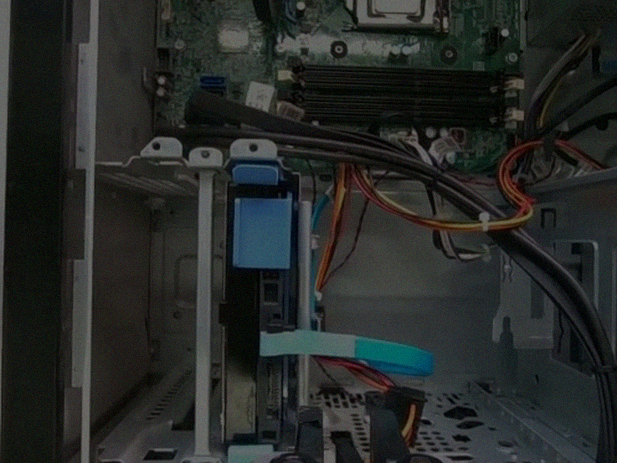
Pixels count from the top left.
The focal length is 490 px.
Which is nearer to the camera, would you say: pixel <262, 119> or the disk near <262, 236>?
the disk near <262, 236>
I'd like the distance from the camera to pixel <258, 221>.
approx. 184 millimeters
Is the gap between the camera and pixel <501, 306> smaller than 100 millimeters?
no
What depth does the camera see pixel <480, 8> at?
approx. 334 millimeters
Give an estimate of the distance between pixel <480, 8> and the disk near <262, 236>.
approx. 255 millimeters
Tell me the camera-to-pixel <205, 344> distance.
approx. 187 millimeters
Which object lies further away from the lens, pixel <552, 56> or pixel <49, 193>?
pixel <552, 56>
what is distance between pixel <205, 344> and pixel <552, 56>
approx. 312 millimeters
